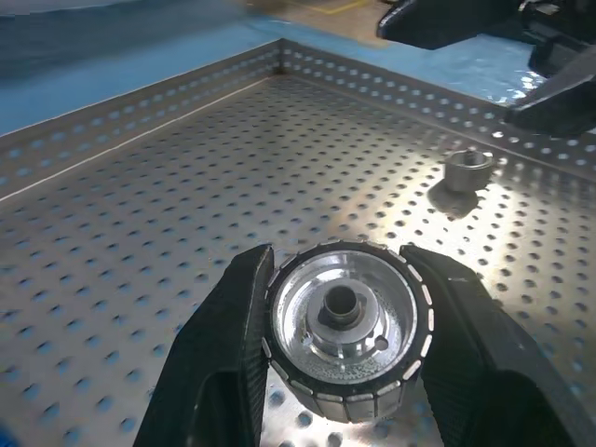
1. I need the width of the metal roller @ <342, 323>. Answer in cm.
It's about 3.4 cm across.
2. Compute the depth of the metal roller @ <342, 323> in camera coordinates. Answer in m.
0.075 m from the camera.
